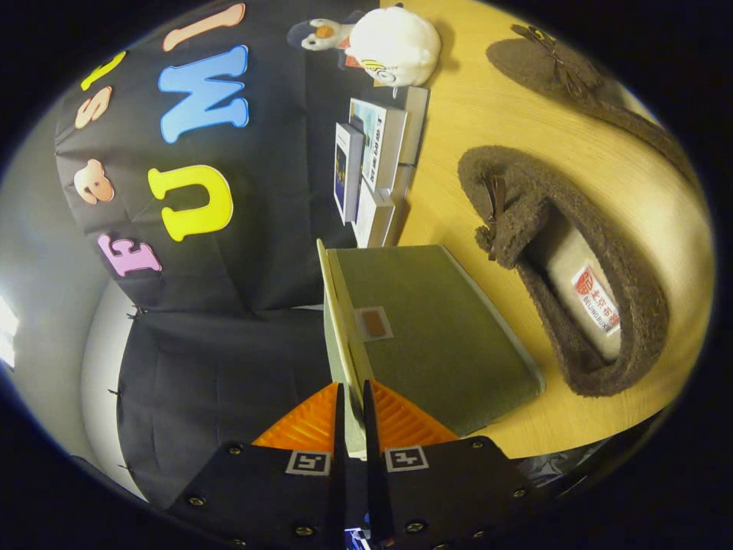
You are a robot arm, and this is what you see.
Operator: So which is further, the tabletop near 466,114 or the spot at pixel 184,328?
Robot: spot at pixel 184,328
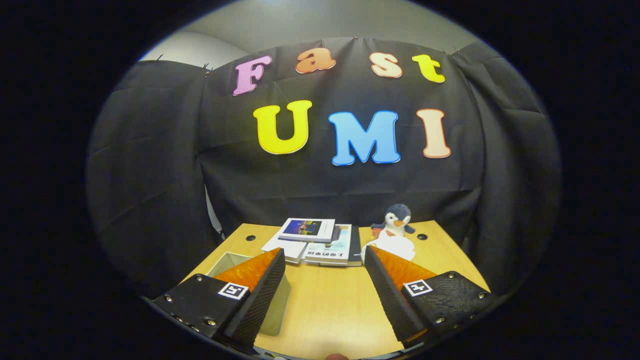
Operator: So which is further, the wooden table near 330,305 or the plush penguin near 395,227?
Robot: plush penguin
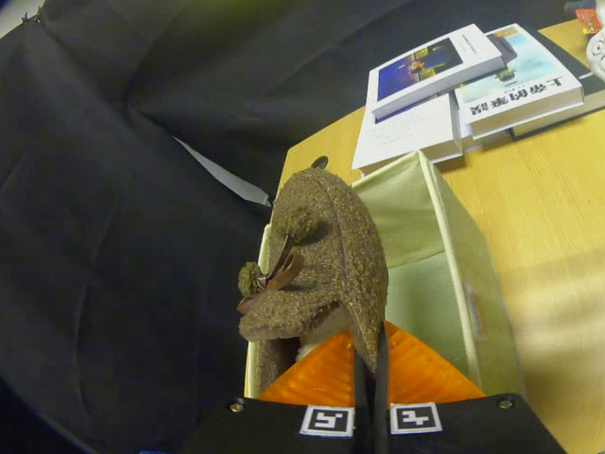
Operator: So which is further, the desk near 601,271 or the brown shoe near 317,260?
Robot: desk
